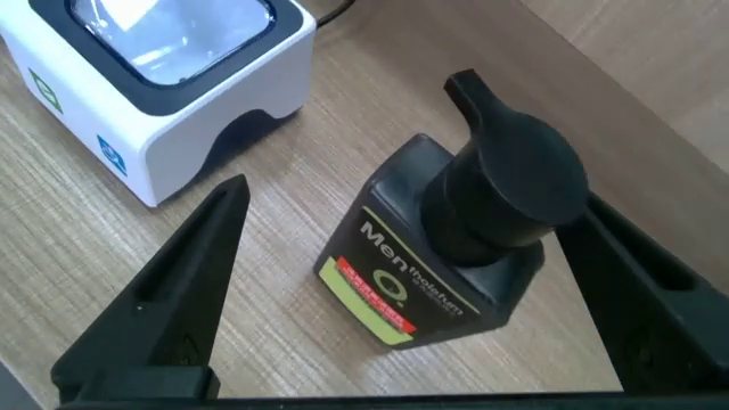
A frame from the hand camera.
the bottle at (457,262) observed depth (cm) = 10.5
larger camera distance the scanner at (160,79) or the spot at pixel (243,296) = spot at pixel (243,296)
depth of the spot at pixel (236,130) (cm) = 19.3
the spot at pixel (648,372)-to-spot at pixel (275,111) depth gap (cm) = 13.2
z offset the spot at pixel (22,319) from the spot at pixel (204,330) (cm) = 6.8
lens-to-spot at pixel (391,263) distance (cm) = 12.4
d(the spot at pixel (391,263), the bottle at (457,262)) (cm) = 2.6
